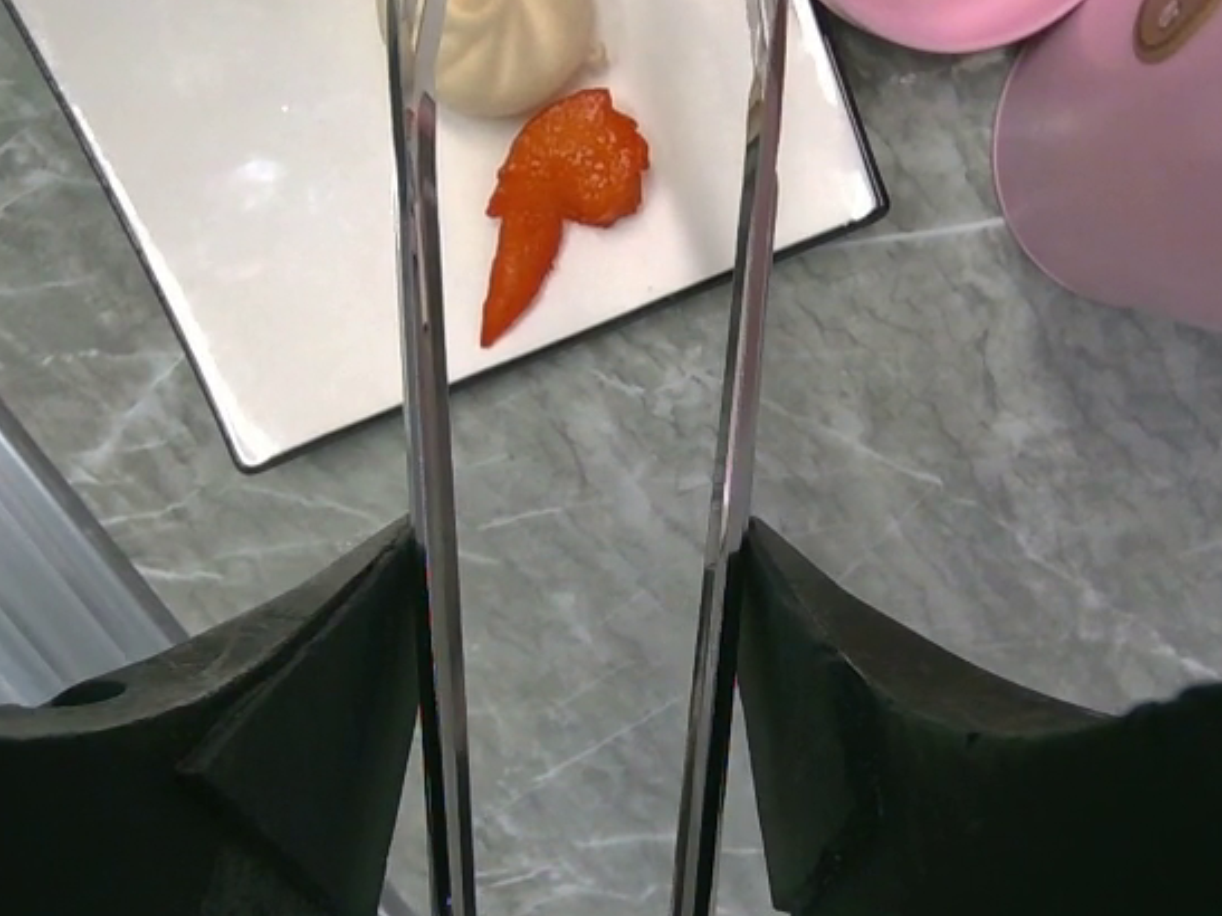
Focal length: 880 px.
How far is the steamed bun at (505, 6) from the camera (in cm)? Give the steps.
Real span ≈ 4.1 cm
Edges: (445, 6), (595, 6)
Span in pixels = 595 - 445 = 150 px
Distance = focal length * real span / span in pixels = 880 * 4.1 / 150 = 24.1 cm
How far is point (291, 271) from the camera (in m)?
0.27
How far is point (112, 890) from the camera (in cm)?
6.0
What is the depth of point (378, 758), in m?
0.12
